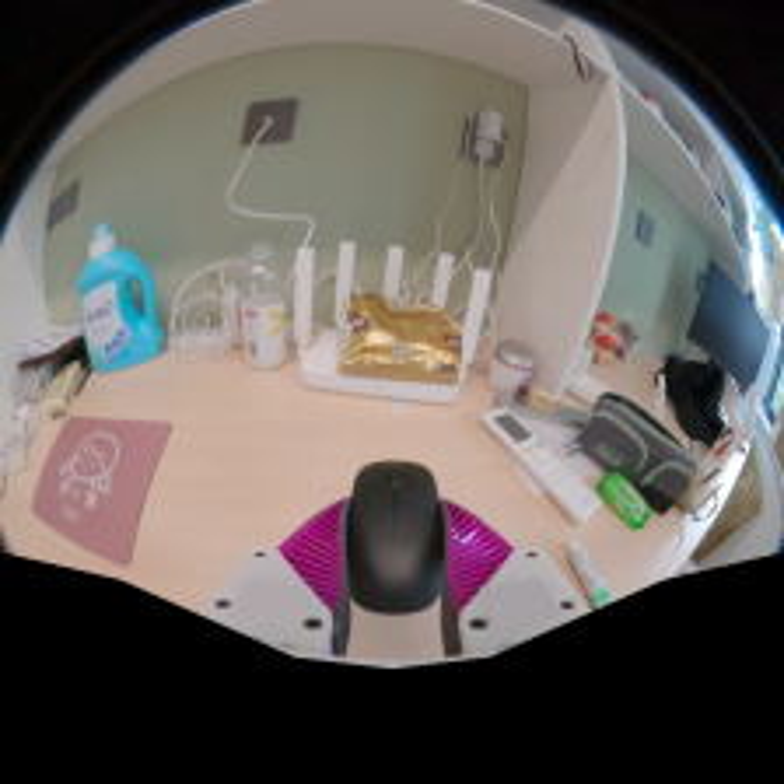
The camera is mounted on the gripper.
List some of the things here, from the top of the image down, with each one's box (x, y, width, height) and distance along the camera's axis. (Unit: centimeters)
white wifi router: [294, 242, 196, 160]; 43.4 cm
clear plastic bottle: [242, 262, 45, 109]; 38.9 cm
gold foil package: [340, 294, 122, 91]; 38.9 cm
glass jar: [490, 340, 46, 66]; 43.2 cm
white remote control: [483, 410, 119, 115]; 33.5 cm
green packet: [598, 472, 53, 56]; 29.1 cm
white marker pen: [567, 539, 42, 70]; 21.8 cm

